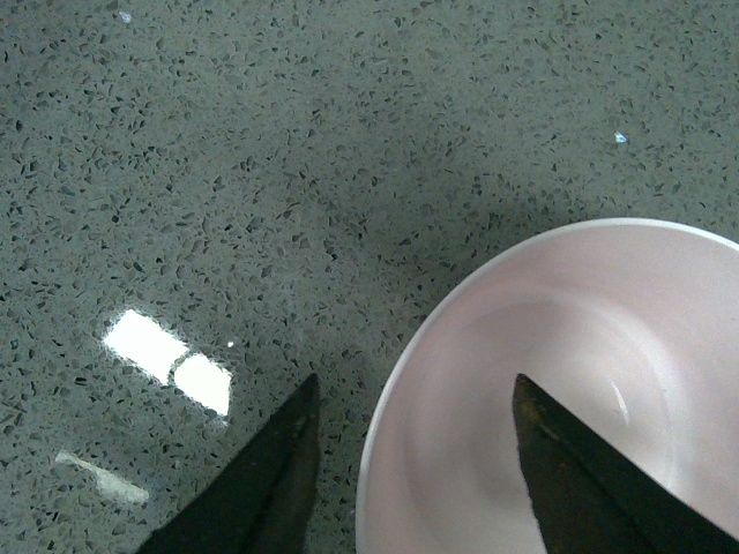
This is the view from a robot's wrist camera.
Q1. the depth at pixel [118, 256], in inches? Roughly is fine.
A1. roughly 5 in

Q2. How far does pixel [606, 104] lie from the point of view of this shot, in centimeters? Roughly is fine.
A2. roughly 15 cm

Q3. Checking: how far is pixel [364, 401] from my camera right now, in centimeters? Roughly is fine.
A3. roughly 13 cm

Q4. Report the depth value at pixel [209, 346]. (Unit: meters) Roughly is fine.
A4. roughly 0.13 m

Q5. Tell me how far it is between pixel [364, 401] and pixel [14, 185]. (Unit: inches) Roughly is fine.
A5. roughly 5 in

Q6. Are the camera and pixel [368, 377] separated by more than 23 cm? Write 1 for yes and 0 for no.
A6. 0

